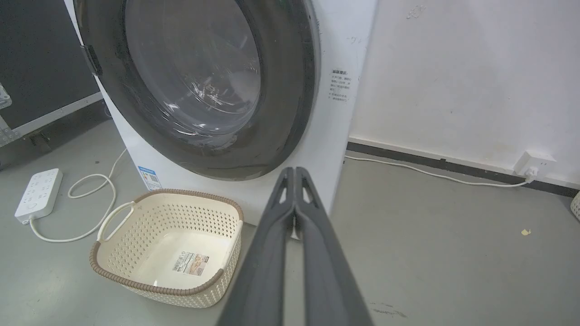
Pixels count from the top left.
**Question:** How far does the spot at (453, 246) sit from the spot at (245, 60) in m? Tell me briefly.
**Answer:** roughly 0.761 meters

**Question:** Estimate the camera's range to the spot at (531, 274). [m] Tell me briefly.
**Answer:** 0.574 meters.

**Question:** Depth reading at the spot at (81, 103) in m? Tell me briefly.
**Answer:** Somewhere near 1.017 meters.

